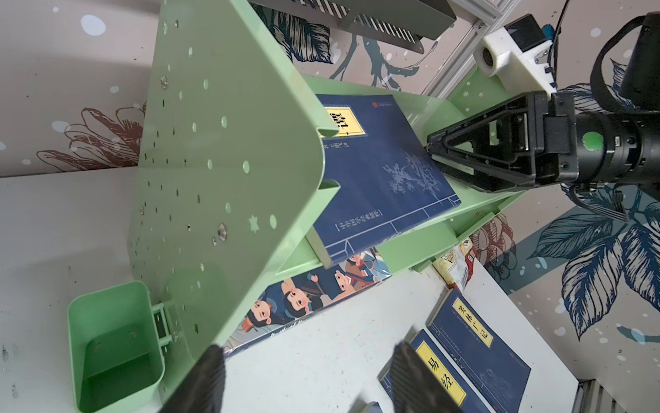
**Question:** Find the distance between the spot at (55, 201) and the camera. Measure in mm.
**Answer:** About 376 mm from the camera.

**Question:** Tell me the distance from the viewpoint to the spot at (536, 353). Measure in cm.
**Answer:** 71.2 cm from the camera.

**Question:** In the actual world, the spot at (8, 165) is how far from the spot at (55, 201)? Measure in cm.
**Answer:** Approximately 7.6 cm.

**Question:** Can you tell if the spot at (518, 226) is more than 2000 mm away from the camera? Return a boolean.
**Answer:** False

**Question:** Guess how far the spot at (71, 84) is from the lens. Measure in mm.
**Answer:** Around 344 mm.

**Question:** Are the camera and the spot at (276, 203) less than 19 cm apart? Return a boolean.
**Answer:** True

